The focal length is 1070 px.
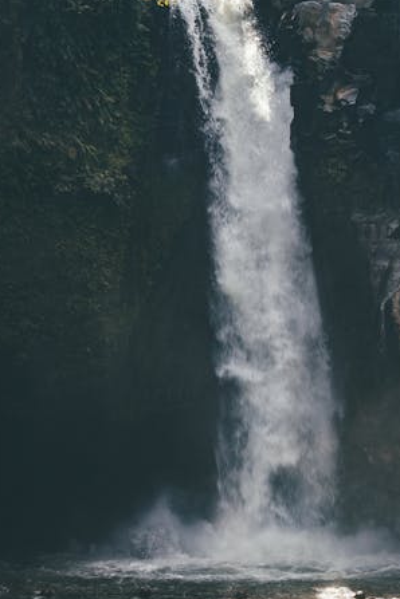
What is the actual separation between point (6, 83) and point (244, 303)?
7854 mm

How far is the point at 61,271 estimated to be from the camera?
25.2 metres

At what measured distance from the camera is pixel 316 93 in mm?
27900

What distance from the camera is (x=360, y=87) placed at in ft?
90.9

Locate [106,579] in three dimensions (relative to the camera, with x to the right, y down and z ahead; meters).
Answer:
(-1.87, 5.64, 22.01)

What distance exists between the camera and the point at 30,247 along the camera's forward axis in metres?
24.9

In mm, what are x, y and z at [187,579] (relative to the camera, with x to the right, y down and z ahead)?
(-247, 5597, 21795)

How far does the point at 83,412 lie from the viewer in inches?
1009

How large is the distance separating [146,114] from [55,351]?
257 inches

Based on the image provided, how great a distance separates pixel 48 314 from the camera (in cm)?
2507

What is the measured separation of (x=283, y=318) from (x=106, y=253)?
4.73 m

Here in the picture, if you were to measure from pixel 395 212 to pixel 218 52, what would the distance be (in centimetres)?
651

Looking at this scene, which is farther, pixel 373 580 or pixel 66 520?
pixel 66 520

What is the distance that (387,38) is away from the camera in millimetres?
27929

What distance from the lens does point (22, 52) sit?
25.0 meters

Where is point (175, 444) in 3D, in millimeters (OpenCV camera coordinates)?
(-598, 3517, 26338)

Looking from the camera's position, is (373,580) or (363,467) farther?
(363,467)

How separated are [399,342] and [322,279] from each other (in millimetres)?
2905

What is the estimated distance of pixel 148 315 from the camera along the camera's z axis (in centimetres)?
2637

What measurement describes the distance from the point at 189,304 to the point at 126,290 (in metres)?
1.76
